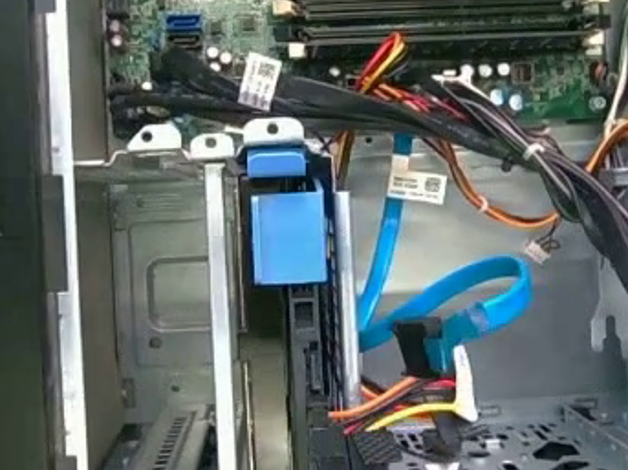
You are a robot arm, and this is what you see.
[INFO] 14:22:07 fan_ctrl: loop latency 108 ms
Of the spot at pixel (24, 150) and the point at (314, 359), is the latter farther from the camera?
yep
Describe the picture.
An open computer case seen from above, with a circuit board along the top, bundled cables, a blue looped cable and a metal drive bay with a blue plastic part.
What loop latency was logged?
The logged loop latency was 108 ms.
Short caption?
Inside an open desktop computer case
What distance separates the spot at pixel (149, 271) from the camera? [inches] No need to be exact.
About 14in from the camera.
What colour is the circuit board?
The circuit board is green.
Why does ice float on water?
Ice floats because it is less dense than liquid water.
